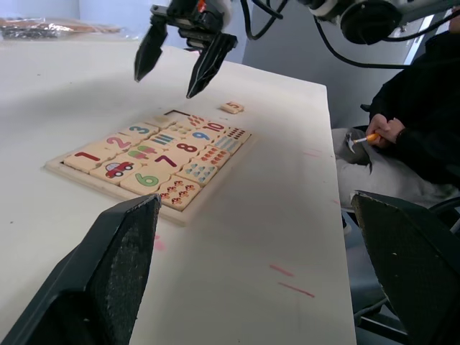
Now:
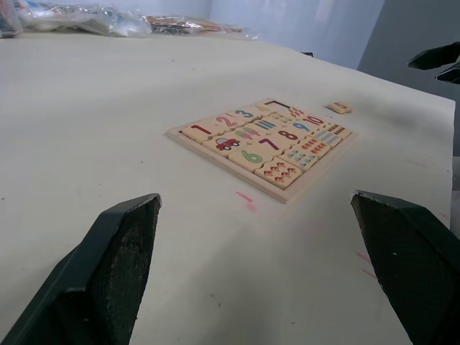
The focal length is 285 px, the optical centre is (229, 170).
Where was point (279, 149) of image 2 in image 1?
[177, 166]
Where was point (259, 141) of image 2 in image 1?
[156, 160]
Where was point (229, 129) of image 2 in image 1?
[122, 150]
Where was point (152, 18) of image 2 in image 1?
[2, 20]
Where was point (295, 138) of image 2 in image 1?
[195, 150]
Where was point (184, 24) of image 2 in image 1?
[47, 26]
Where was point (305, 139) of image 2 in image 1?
[204, 149]
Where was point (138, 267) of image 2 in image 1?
on the gripper
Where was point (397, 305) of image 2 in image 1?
on the gripper
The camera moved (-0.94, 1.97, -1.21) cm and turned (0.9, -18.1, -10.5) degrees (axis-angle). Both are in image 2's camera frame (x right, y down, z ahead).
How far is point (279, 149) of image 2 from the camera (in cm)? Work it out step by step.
In image 1: (177, 166)
Lens distortion: small
Corrected for the turn = (177, 166) rotated by (-0.9, 18.1, 10.5) degrees = (269, 169)
Parallax in y = 169 - 149 = 20 px
Pixels from centre = 169 - 170 = -1 px
Depth = (focal length * move down - pixels from centre * move ahead) / parallax = (285 * 1.97 - (-1) * (-1.21)) / 20 = (561.45 - 1.21) / 20 = 560.24 / 20 = 28.0 cm
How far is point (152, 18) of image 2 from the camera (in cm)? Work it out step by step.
In image 1: (2, 20)
Lens distortion: small
Corrected for the turn = (2, 20) rotated by (-0.9, 18.1, 10.5) degrees = (147, 23)
Parallax in x = 147 - 152 = -5 px, too small to triangulate
Depth by eye: about 68.9 cm
